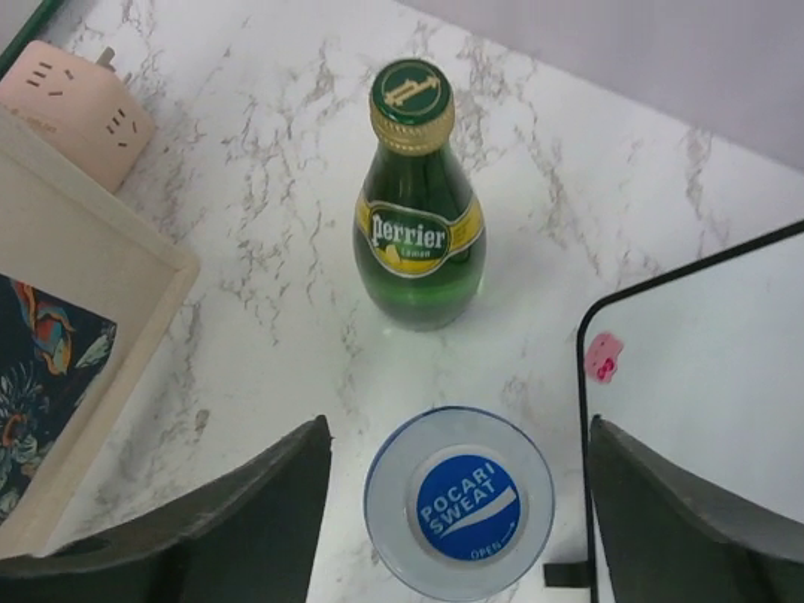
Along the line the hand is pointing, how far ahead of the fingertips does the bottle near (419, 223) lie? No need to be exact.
~0.11 m
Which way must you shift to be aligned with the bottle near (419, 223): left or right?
left
